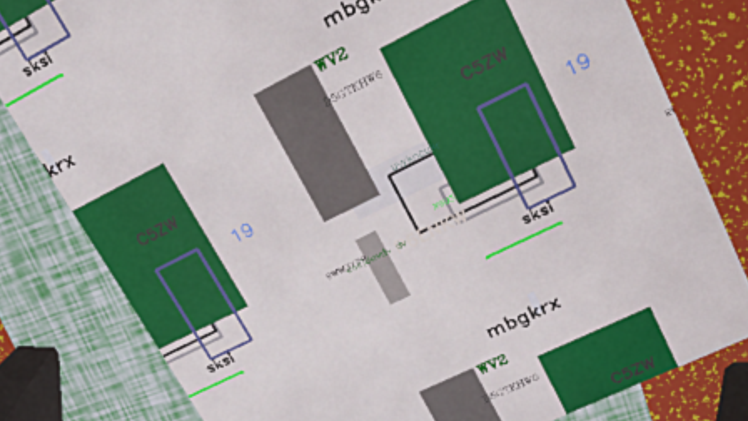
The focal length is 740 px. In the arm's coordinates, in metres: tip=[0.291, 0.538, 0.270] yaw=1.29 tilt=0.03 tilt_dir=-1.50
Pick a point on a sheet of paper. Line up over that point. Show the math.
Sheet of paper: at (338, 119)
Spot straight below the gripper: (336, 124)
Gap right in the picture ~ 0.000 m
Gap up in the picture ~ 0.002 m
Picture right, in the arm's axes = (cos(yaw), sin(yaw)) = (cos(1.29), sin(1.29)) = (0.277, 0.961)
Picture up, in the arm's axes = (-sin(yaw), cos(yaw)) = (-0.961, 0.277)
Move = gap right * picture right + gap up * picture up = 0.000 * (0.277, 0.961) + 0.002 * (-0.961, 0.277) = (-0.002, 0.001) m
Goal = tip + move = (0.291, 0.538) + (-0.002, 0.001) = (0.289, 0.539) m
Distance to move = sqrt((-0.002)**2 + 0.001**2) = 0.002 m
Lined up before the move (within 0.02 m)? 0.002 < 0.02, so yes
